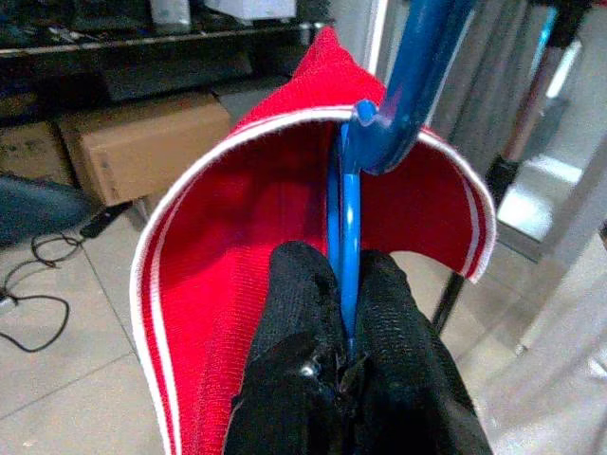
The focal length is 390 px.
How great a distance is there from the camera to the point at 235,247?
125 mm

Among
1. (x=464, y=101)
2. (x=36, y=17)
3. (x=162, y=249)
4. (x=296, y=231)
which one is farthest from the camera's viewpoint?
(x=464, y=101)

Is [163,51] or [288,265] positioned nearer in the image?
[288,265]

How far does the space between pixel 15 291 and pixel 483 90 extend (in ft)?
4.61

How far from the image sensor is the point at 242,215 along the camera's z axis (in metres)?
0.13

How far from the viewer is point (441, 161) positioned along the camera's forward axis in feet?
0.30

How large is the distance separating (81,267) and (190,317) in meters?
1.23

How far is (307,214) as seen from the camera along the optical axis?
13.5cm

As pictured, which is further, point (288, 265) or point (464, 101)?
point (464, 101)

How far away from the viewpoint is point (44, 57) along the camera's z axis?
2.863 feet

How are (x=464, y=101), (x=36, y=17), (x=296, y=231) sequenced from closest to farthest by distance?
1. (x=296, y=231)
2. (x=36, y=17)
3. (x=464, y=101)

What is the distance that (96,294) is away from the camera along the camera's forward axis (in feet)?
3.53

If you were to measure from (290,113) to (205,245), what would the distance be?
54 millimetres

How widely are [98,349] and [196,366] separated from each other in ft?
3.31

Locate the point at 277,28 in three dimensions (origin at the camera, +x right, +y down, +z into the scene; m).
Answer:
(-0.082, -0.579, 1.151)

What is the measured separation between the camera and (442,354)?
0.216 ft

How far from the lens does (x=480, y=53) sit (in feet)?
3.35

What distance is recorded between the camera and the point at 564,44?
36.2cm

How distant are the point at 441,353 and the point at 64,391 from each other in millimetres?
1051

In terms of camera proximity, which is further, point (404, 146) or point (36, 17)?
point (36, 17)

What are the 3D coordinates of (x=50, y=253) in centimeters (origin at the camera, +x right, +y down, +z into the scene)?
(-79.8, 9.7, 120.8)

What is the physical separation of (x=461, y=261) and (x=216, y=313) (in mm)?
72

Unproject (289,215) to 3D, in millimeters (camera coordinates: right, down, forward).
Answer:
(-5, -2, 133)
